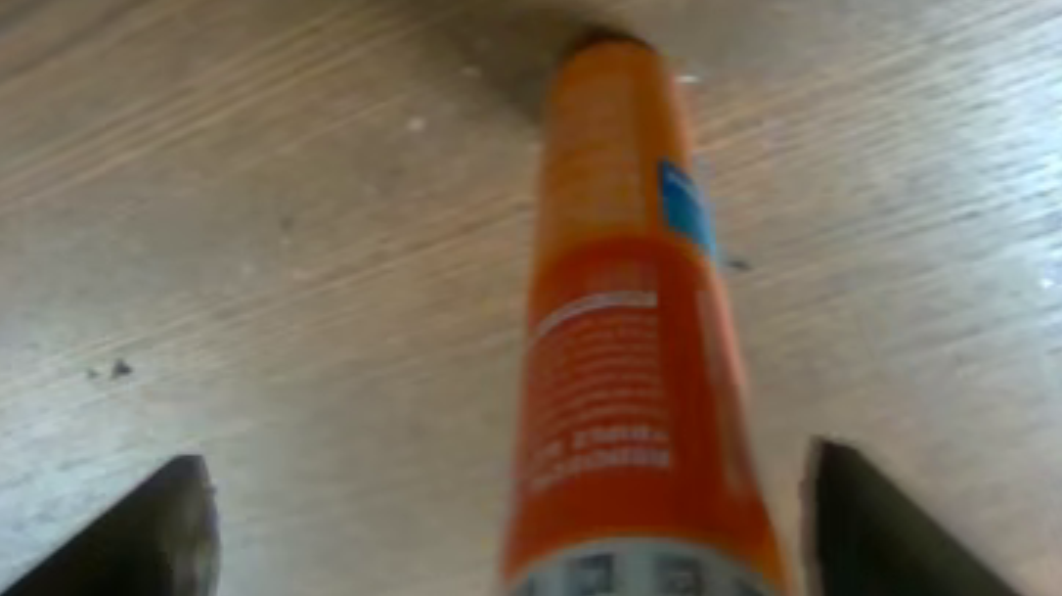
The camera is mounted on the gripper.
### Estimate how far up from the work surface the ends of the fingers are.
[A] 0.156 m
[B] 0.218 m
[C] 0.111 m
[C] 0.111 m

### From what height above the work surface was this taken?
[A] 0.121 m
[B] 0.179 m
[B] 0.179 m

